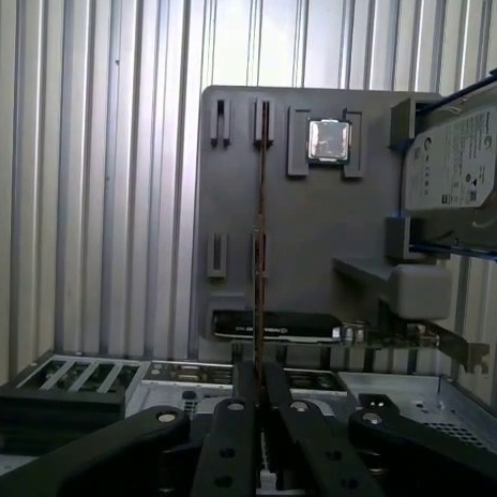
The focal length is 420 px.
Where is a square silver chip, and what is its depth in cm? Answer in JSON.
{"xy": [328, 133], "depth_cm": 34.4}
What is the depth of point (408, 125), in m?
0.32
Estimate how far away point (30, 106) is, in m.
0.35
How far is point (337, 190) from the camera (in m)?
0.36
